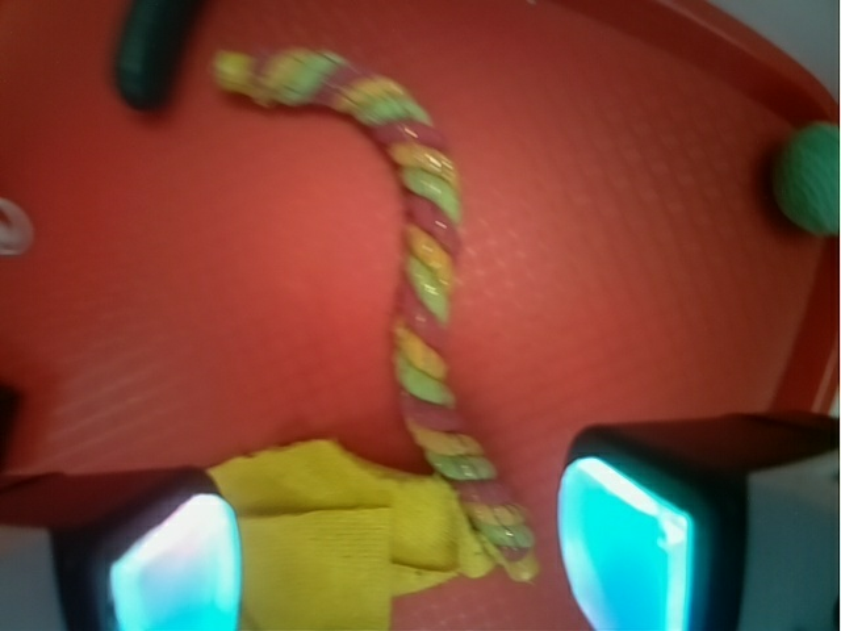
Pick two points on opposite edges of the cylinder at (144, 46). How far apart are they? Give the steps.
Physical size ≈ 2.0 cm
Edges: (120, 38), (179, 58)
Size in the image = √((179 − 120)² + (58 − 38)²) = 62 px
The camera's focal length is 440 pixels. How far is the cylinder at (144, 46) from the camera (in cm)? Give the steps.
Distance from the camera = focal length × physical size ÷ size in the image = 440 × 2.0 ÷ 62 = 14.2 cm
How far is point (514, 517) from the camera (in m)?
0.149
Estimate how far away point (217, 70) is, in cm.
15.4
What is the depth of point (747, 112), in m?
0.155
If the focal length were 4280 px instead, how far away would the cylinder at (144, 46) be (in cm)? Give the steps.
Distance from the camera = focal length × physical size ÷ size in the image = 4280 × 2.0 ÷ 62 = 138.1 cm
